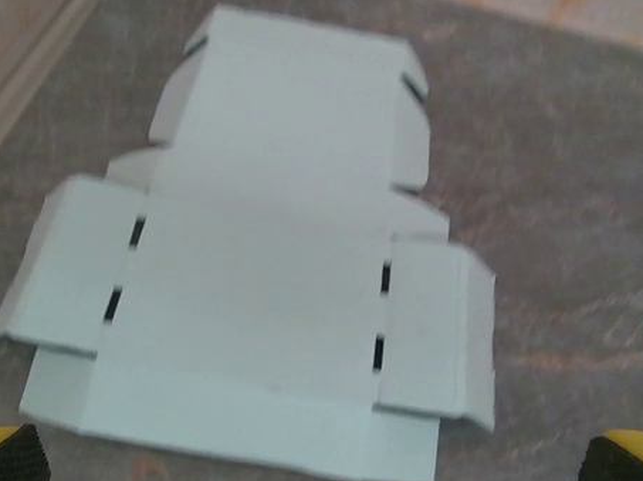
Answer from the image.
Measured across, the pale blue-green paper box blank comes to 0.277 m.
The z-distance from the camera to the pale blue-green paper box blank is 0.311 m.
